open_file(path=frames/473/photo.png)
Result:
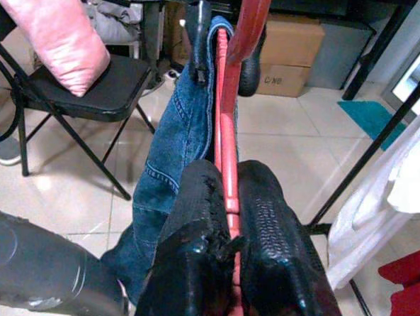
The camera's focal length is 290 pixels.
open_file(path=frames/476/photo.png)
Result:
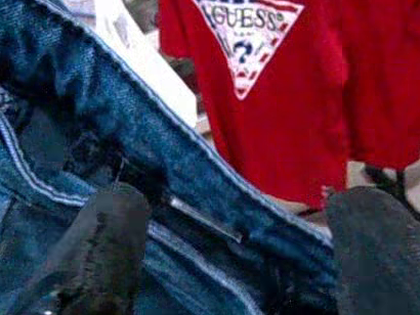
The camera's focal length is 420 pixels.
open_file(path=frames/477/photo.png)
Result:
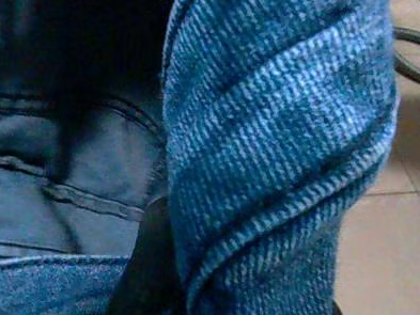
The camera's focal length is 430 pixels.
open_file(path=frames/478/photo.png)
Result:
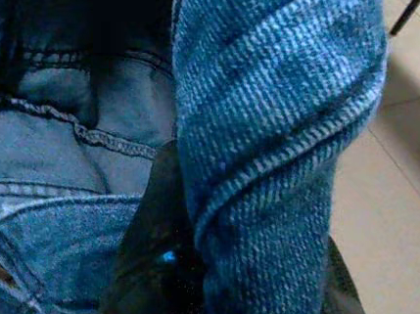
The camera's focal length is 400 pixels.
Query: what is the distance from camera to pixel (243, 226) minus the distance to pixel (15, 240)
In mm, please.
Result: -63 mm
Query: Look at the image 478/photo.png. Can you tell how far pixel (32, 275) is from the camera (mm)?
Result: 122 mm
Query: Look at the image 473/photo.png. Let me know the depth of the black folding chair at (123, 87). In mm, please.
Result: 913 mm
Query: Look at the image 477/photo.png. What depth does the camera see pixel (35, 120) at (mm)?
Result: 160 mm
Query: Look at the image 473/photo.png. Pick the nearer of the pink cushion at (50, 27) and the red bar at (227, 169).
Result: The red bar
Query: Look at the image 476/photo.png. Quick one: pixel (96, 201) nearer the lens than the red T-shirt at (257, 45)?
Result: Yep
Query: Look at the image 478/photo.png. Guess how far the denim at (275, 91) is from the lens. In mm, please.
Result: 55 mm
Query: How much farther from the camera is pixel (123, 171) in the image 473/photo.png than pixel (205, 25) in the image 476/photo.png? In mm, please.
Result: 359 mm
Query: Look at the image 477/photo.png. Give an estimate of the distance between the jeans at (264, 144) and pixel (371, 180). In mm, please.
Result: 16 mm
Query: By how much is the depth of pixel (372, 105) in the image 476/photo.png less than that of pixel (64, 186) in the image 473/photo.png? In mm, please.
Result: 251 mm
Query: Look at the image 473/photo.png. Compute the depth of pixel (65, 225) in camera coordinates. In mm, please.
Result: 931 mm
